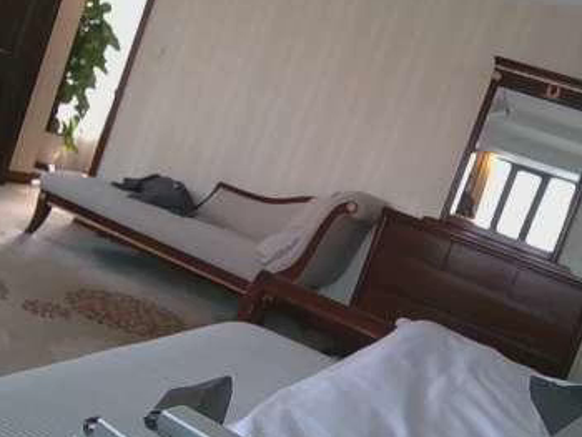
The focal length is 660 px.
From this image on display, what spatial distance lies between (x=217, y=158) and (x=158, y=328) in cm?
152.8

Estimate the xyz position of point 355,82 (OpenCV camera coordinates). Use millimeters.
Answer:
(383, -811, 3915)

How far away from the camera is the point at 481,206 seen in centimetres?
358.3

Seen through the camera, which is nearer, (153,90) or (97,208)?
(97,208)

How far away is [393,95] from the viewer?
3827 mm

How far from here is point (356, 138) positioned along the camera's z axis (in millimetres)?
3895

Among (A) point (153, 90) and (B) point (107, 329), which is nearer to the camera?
(B) point (107, 329)

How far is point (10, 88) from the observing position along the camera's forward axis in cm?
467.9

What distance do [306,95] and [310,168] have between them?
44.8 centimetres

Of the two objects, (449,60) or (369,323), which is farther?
(449,60)

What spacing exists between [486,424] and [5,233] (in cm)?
321.0

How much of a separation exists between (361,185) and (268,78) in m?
0.903

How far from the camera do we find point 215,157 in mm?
4219

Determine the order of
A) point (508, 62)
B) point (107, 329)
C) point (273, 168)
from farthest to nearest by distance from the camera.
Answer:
point (273, 168) → point (508, 62) → point (107, 329)

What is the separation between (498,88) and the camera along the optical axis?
356.2 centimetres

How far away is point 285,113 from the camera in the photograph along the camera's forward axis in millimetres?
4065

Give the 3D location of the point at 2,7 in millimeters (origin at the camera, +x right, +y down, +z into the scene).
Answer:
(-1888, -1387, 4503)

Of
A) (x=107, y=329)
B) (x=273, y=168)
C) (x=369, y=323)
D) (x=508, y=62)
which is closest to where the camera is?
(x=369, y=323)

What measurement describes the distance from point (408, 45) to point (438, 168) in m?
0.745

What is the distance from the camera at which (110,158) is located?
4493mm

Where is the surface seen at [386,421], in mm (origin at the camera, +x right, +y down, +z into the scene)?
(141, 301, 955)

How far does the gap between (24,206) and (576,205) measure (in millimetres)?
3421

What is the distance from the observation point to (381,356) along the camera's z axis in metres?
1.349
